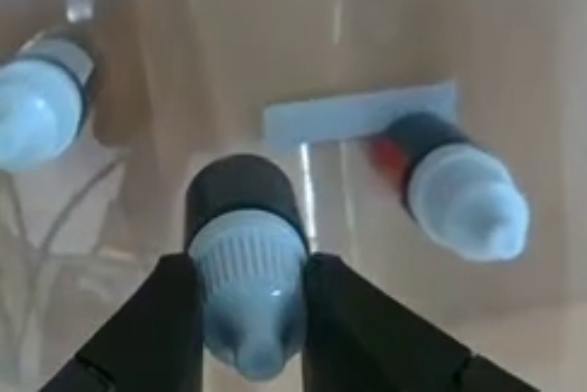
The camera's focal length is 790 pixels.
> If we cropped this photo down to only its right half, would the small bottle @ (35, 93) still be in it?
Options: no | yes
no
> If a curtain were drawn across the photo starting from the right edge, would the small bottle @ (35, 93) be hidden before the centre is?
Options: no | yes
no
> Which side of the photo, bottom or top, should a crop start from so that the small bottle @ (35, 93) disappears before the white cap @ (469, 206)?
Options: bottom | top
top
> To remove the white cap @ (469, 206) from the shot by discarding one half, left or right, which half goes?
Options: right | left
right
